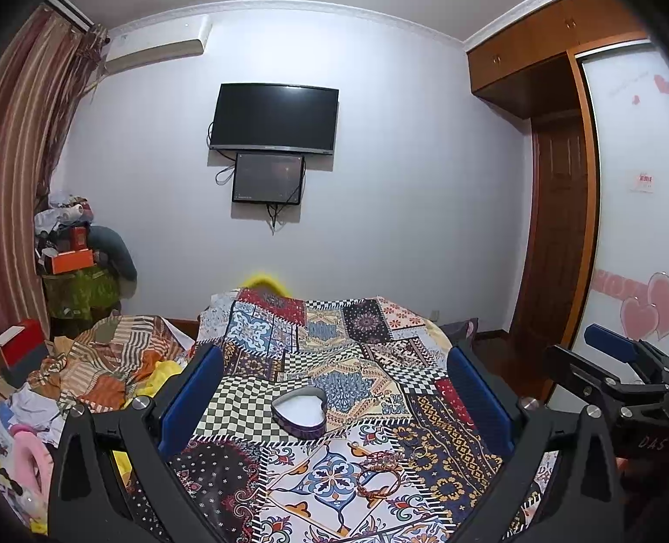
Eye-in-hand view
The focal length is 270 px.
Tell me how much more distant the surface at (301, 61) is than the patchwork bedspread at (378, 338). Use m. Return JSON.
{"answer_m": 0.5}
Am I right that the surface at (453, 194) is closer to the camera than the heart-shaped box at (300, 414), or not? Return JSON.
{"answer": false}
Looking at this photo, what's the depth of the surface at (455, 136) in m? Return JSON.
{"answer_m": 1.6}
Estimate the distance that separates the patchwork bedspread at (378, 338) and the heart-shaped box at (300, 414). Use m. Return JSON.
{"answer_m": 0.5}
how far the surface at (426, 226) from the surface at (187, 247)
Use m. Return JSON.
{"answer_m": 1.6}
distance the surface at (453, 194) and the surface at (301, 61)
Use m. Return JSON.
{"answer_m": 1.4}
